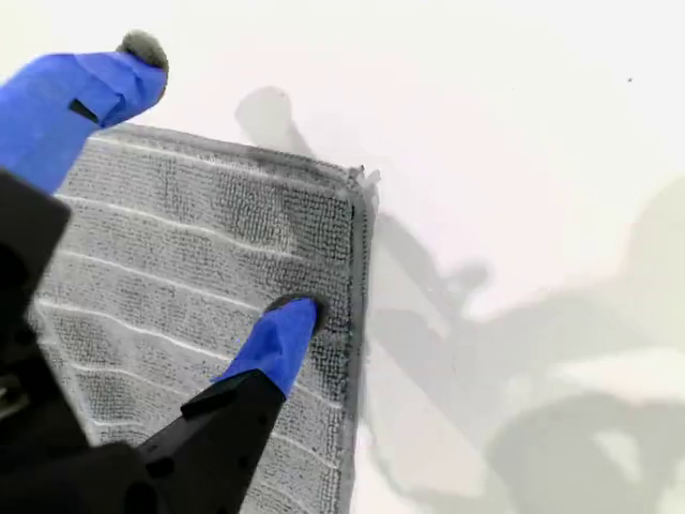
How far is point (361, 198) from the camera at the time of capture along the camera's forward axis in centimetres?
15.9

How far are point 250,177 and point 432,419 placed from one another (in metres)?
0.11

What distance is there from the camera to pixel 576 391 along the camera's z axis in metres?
0.14

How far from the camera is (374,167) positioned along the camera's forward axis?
156 millimetres

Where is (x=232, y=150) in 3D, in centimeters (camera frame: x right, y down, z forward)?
(-4.1, -3.9, 17.6)

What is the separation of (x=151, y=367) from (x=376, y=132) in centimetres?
14.8

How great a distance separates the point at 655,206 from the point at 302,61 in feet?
0.37

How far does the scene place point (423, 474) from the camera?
0.579 ft

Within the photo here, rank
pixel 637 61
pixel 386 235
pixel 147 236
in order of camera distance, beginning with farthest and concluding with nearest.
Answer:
1. pixel 147 236
2. pixel 386 235
3. pixel 637 61

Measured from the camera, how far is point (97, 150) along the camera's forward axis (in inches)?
8.27

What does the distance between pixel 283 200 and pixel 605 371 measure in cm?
11.5

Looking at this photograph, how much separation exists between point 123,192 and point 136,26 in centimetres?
6.6

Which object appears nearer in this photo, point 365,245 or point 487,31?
point 487,31

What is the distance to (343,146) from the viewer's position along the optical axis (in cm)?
15.9

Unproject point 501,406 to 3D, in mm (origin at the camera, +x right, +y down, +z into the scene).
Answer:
(50, 48, 157)

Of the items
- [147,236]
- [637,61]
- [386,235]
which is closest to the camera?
[637,61]

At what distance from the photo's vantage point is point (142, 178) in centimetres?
20.1

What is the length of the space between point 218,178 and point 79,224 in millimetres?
88

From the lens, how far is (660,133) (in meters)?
0.12

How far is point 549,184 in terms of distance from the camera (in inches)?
5.31

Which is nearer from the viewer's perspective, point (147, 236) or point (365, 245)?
point (365, 245)

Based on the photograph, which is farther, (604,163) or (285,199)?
(285,199)

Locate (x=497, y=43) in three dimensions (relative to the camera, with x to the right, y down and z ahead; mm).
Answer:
(41, -58, 133)
